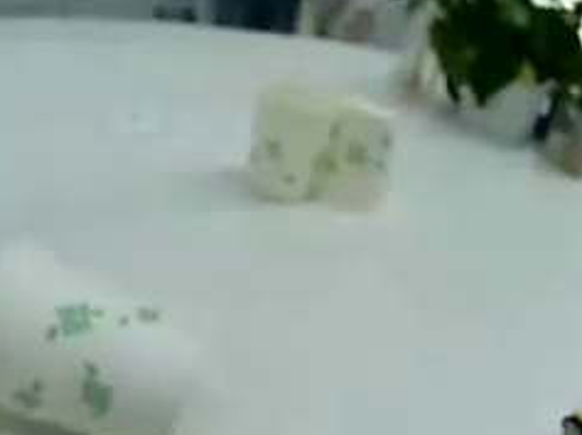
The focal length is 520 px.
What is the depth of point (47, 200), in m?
0.346
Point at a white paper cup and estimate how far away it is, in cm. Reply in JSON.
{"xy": [295, 119], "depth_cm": 38.5}
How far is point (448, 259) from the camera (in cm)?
38.8
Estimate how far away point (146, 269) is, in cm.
30.1
